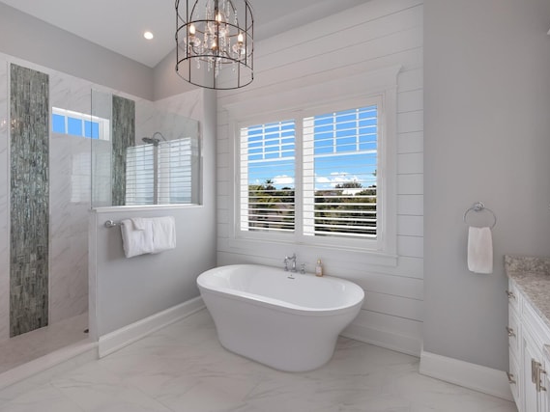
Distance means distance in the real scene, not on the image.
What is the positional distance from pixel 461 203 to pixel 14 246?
11.9 feet

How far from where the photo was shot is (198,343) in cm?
255

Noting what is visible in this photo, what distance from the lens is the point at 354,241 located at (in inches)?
103

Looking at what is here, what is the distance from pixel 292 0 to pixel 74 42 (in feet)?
7.38

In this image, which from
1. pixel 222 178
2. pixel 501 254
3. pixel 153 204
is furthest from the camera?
pixel 222 178

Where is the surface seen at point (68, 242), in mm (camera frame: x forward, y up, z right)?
(3021, -373, -2096)

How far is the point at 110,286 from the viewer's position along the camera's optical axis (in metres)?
2.45

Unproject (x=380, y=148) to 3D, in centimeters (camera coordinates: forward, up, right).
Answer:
(246, 48, 88)

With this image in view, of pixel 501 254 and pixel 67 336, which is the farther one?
pixel 67 336

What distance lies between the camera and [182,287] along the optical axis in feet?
10.3

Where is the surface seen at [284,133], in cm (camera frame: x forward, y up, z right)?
(301, 73, 10)

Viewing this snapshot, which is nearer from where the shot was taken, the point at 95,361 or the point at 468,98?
the point at 468,98

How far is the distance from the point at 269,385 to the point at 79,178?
8.94 feet

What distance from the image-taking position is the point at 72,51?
3.04m

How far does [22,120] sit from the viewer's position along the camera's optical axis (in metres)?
2.67

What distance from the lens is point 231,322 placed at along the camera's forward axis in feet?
7.67

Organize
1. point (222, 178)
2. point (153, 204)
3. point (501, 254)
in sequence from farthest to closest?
point (222, 178) > point (153, 204) > point (501, 254)

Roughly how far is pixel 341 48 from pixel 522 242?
2029 mm

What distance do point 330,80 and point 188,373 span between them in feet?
8.67

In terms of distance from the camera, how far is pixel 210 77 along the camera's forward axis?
3.43 meters

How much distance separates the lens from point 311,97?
2776mm

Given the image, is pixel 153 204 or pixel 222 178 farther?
pixel 222 178

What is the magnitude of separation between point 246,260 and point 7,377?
80.1 inches
